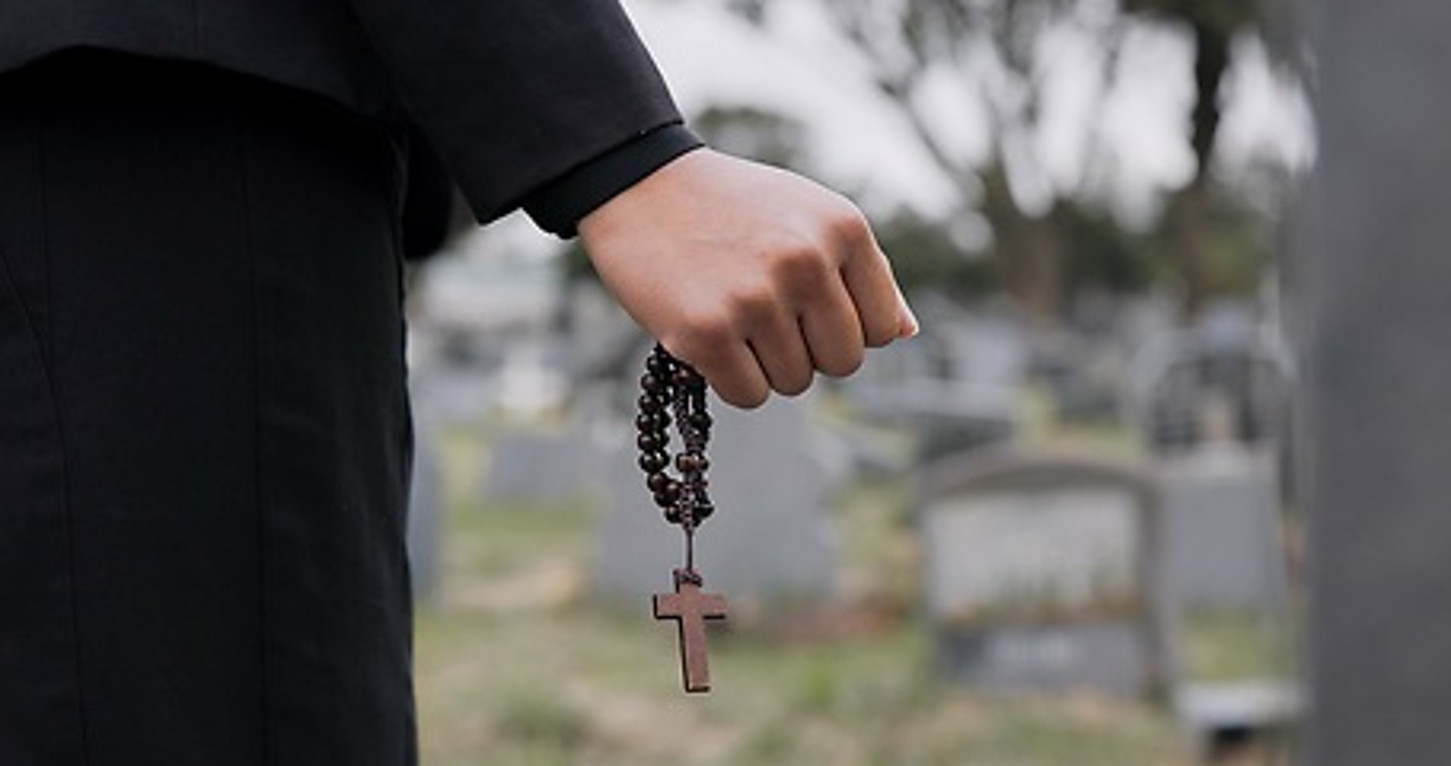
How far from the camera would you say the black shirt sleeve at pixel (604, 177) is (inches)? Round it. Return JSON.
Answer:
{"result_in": 43}
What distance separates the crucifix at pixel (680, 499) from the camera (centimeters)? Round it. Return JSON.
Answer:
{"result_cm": 116}
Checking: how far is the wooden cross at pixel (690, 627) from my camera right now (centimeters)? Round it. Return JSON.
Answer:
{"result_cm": 113}
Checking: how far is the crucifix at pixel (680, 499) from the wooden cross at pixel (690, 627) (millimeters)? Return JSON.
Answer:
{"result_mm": 49}
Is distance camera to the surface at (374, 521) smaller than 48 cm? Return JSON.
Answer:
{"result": false}
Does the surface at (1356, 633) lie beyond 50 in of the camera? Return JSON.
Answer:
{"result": true}
